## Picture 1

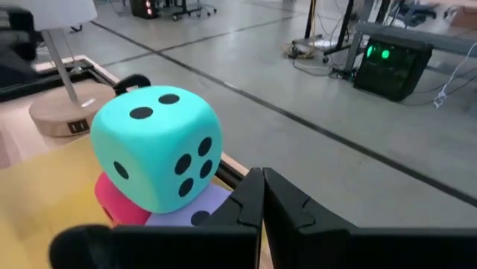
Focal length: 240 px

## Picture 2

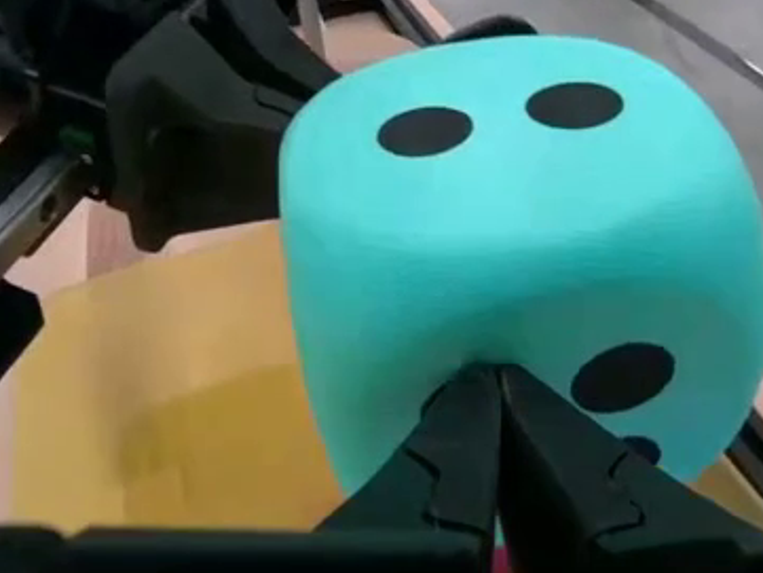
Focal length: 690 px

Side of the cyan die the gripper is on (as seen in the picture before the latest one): right
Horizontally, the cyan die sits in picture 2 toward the right.
